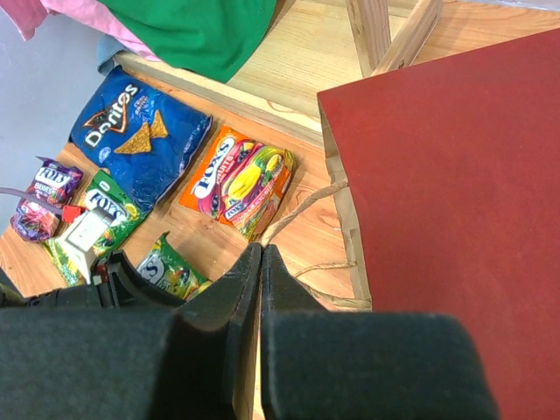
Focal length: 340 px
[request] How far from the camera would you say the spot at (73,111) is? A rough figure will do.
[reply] 0.71 m
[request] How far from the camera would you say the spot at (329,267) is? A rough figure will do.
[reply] 0.39 m
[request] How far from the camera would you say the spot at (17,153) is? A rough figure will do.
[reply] 0.66 m
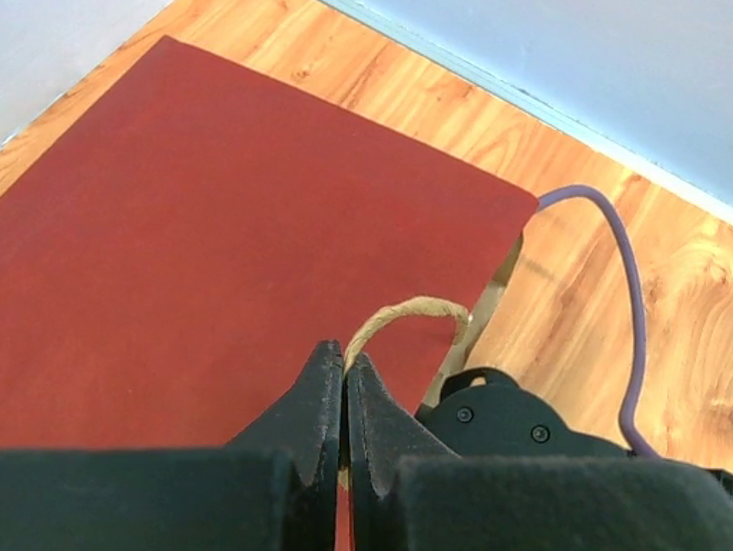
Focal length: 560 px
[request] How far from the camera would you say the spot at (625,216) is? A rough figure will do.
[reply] 0.47 m
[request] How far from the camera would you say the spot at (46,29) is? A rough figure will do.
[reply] 0.43 m
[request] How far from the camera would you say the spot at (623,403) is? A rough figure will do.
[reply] 0.40 m
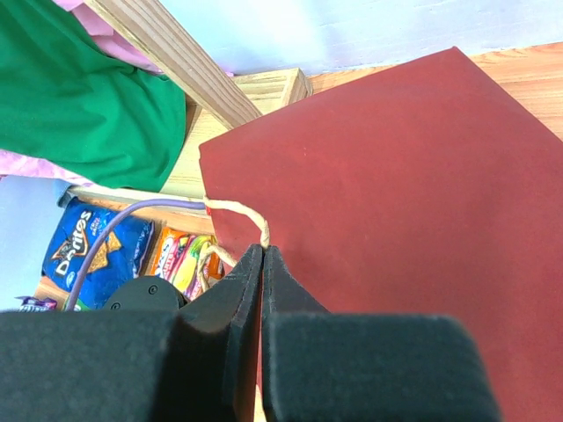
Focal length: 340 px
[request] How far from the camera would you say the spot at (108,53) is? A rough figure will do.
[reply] 0.57 m
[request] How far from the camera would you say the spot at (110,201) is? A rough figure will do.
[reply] 0.71 m
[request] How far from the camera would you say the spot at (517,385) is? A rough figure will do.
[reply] 0.16 m
